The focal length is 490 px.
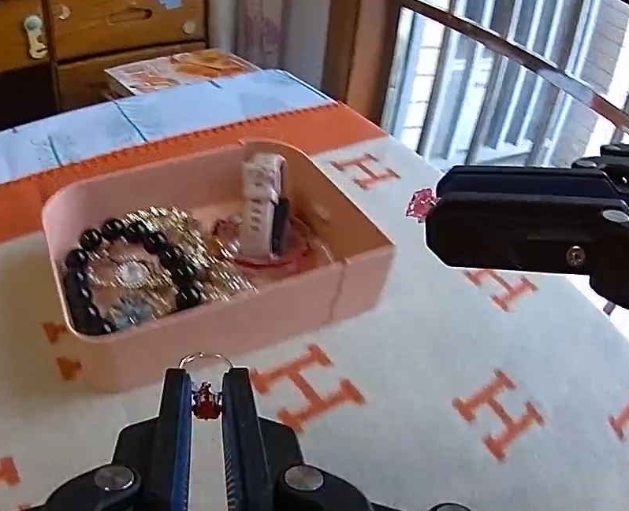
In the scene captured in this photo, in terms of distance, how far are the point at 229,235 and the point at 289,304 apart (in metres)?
0.082

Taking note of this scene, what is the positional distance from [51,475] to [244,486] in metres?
0.162

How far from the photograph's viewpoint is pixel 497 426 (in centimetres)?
24.8

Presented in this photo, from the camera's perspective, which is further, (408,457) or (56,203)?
(56,203)

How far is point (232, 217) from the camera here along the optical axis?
0.329 metres

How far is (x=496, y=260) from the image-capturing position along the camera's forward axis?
116 millimetres

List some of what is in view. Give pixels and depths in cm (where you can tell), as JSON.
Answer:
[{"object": "red stone", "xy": [206, 403]}, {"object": "pink-strapped watch", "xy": [263, 200], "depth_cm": 26.6}, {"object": "black bead bracelet", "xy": [120, 279]}]

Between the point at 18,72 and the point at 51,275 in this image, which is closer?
the point at 51,275

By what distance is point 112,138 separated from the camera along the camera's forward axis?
0.401 meters

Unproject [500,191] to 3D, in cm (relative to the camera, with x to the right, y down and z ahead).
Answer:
(5.2, -1.7, 12.6)

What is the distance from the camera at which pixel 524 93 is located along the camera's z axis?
68.5 cm

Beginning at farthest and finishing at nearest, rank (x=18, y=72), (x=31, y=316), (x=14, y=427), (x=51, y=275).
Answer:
(x=18, y=72) → (x=51, y=275) → (x=31, y=316) → (x=14, y=427)

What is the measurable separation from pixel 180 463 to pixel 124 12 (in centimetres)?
96.7

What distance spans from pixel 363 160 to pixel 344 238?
0.473 ft

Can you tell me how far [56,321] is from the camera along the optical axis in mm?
249

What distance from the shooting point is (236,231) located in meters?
0.315

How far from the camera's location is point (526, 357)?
0.287 metres

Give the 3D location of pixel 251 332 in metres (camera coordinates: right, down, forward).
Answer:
(-0.032, 0.040, 0.248)
